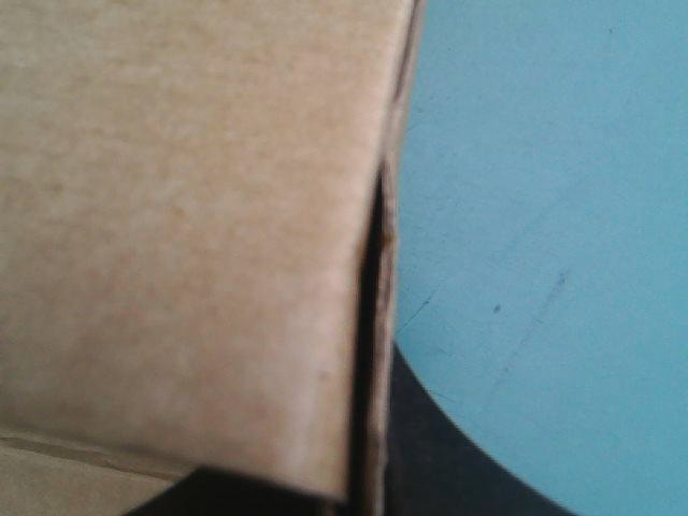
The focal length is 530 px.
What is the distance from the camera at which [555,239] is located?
0.281 m

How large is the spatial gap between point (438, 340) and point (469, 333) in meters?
0.017

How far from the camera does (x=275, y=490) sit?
0.064 meters

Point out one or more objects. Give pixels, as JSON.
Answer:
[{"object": "box", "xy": [184, 215]}]

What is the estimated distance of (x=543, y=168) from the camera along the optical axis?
0.284 meters

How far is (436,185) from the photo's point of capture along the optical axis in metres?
0.284

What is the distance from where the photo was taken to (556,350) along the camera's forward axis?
274 millimetres

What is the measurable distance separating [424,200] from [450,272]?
41 mm

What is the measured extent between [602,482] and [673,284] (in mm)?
107

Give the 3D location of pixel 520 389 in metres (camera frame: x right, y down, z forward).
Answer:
(0.091, 0.080, 0.273)

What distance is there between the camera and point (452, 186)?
284 mm

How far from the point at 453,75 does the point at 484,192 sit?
2.60 inches

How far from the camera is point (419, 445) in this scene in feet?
0.251

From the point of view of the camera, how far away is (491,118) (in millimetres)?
286

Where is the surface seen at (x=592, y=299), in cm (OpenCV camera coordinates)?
(12.9, 3.4, 27.7)
